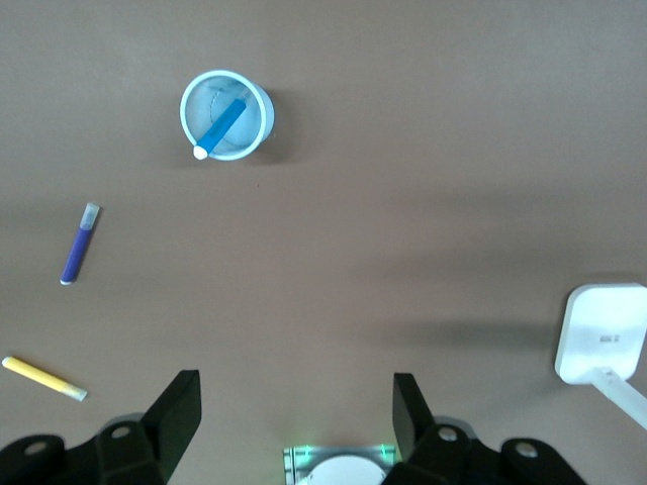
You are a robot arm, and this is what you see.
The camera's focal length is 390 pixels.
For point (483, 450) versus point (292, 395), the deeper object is point (292, 395).
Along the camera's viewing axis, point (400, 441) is 13cm out.
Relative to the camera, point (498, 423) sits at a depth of 66cm.
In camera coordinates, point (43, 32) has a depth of 47cm.
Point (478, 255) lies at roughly 56cm from the camera.
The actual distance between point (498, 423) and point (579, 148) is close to 46cm.
